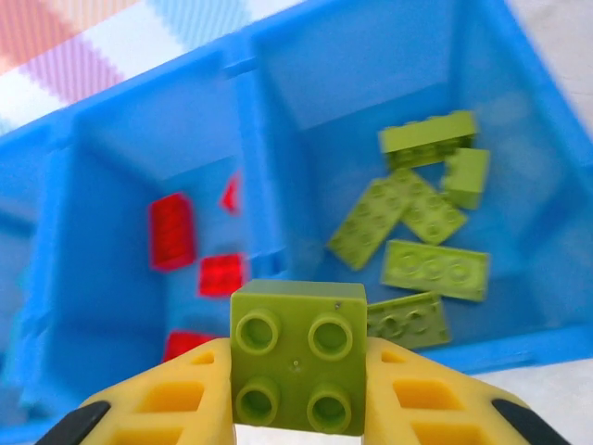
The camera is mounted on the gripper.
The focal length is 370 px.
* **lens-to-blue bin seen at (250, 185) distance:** 199 mm
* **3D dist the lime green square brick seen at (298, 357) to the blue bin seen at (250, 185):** 131 mm
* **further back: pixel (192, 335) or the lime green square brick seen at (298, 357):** pixel (192, 335)
